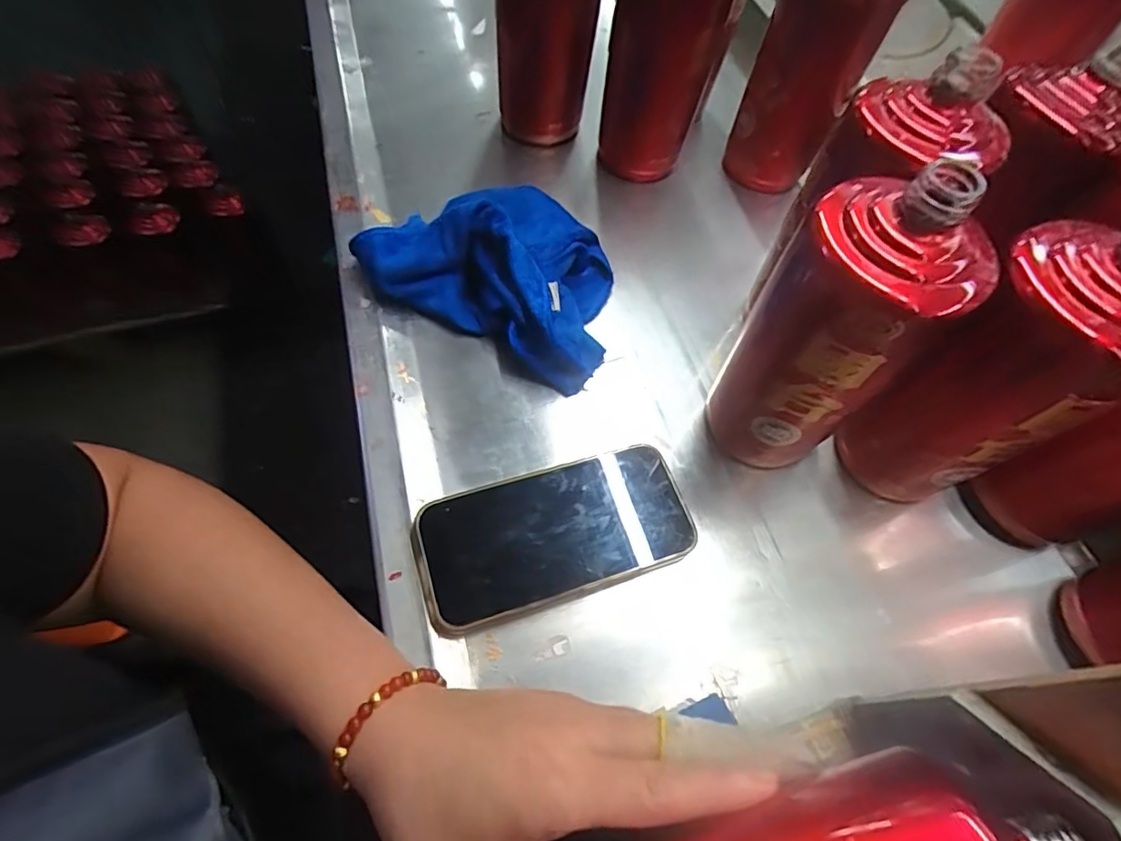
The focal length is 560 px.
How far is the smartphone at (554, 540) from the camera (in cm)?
33.5
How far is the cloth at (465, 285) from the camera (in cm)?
41.7
